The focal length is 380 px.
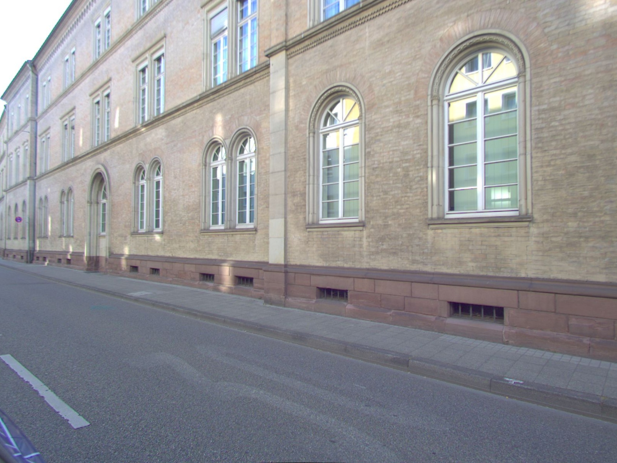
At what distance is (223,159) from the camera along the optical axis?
38.9 ft

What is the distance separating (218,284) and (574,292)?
8.66 meters

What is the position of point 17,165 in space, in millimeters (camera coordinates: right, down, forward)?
(-23729, -5259, 31235)

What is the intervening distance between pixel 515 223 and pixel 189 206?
9772 millimetres

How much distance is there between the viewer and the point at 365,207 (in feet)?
24.2

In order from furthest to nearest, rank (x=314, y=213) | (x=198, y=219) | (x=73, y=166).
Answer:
(x=73, y=166), (x=198, y=219), (x=314, y=213)

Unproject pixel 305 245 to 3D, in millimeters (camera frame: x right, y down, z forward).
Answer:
(-66, 306, 8442)

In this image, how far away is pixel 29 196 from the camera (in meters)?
27.3

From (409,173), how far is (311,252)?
2716 mm

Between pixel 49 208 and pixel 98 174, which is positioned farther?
pixel 49 208

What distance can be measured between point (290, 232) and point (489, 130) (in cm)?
450

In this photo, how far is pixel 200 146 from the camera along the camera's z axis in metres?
12.1

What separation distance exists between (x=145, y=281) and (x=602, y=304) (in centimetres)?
1364

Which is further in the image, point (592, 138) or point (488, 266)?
point (488, 266)

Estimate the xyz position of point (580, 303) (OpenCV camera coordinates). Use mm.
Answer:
(3494, 898, 4964)

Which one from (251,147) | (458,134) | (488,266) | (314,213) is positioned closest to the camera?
(488,266)

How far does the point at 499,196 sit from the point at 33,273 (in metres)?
22.1

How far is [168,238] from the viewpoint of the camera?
44.2 feet

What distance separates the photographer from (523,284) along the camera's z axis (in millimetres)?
5440

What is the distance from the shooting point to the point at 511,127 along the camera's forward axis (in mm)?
6280

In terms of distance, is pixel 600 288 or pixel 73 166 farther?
pixel 73 166

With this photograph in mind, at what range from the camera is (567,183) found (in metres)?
5.15

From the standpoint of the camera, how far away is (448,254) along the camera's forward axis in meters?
6.24
